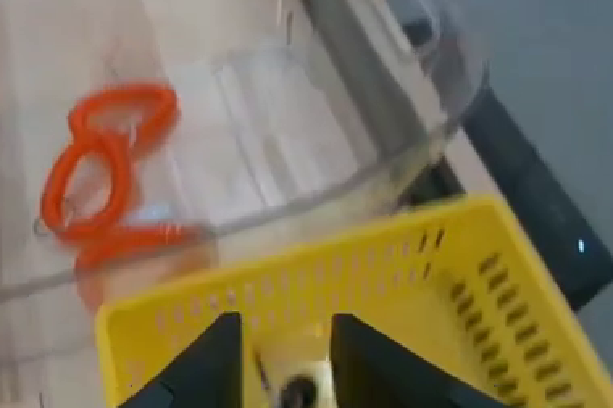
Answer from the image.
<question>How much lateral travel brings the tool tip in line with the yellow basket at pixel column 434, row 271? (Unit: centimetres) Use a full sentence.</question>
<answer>The TCP must translate sideways to align with the yellow basket at pixel column 434, row 271, by 7.1 cm right.</answer>
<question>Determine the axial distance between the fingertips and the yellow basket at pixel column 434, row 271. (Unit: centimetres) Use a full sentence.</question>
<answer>Looking down the gripper's axis, the fingertips are behind the yellow basket at pixel column 434, row 271 by 10.3 cm.</answer>
